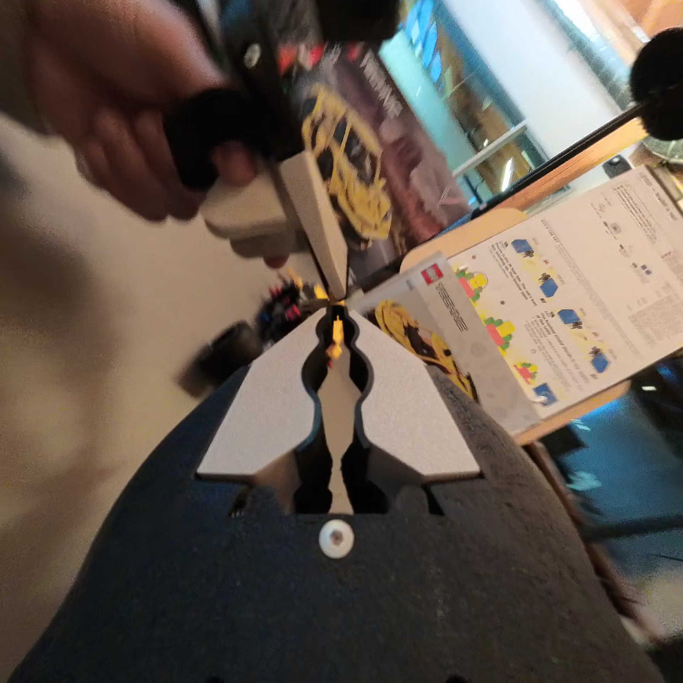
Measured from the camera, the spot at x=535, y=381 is 0.432 meters away.
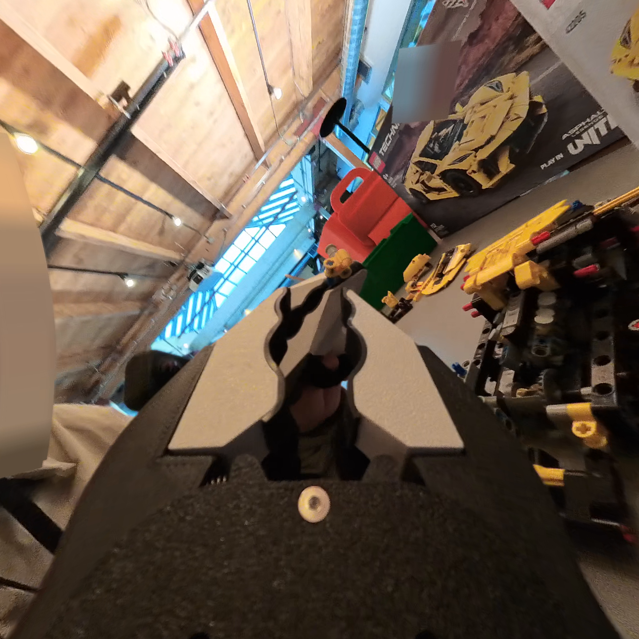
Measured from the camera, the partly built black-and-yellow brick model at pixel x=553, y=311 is 0.151 meters away.
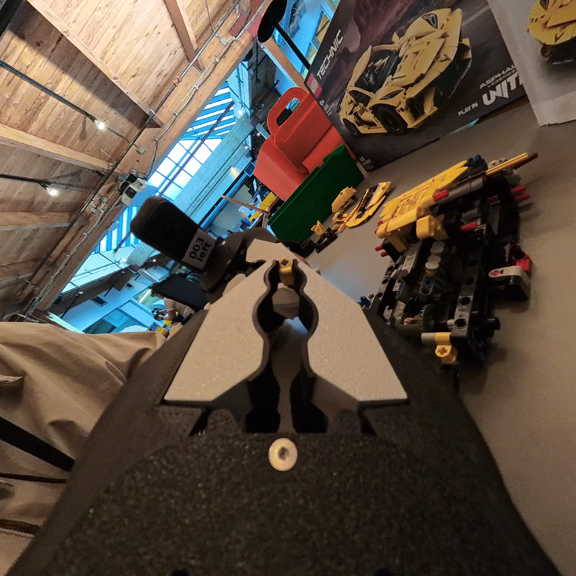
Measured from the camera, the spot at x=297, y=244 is 0.597 meters away.
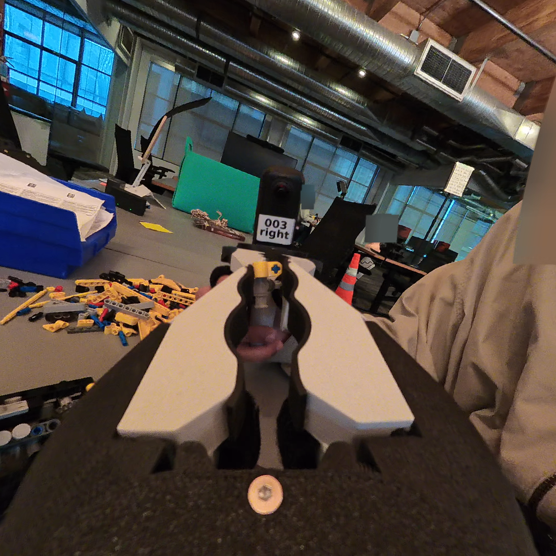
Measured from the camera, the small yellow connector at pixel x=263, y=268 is 0.141 meters away.
